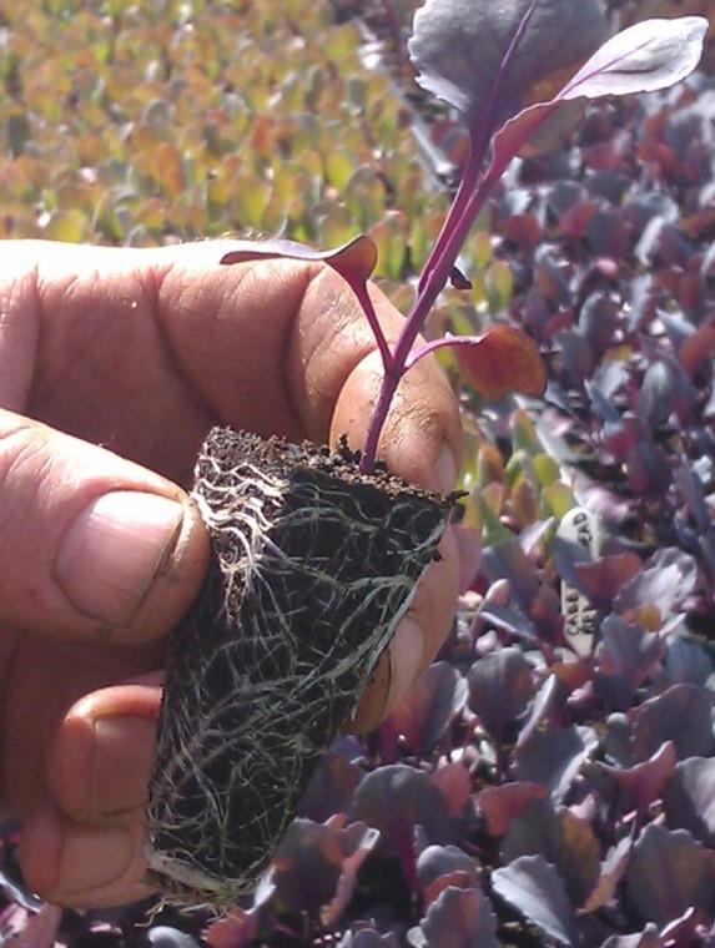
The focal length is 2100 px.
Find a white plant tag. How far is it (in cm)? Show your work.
Location: (572, 596)
Edge pixels: (578, 654), (582, 507)
Size in pixels = sqrt((582 - 578)^2 + (654 - 507)^2) = 147 px
Actual size: about 5.0 cm
Distance from the camera = focal length * actual size / size in pixels = 2100 * 5.0 / 147 = 71.4 cm
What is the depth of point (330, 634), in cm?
48.3
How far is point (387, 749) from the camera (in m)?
0.651
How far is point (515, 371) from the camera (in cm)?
48.0
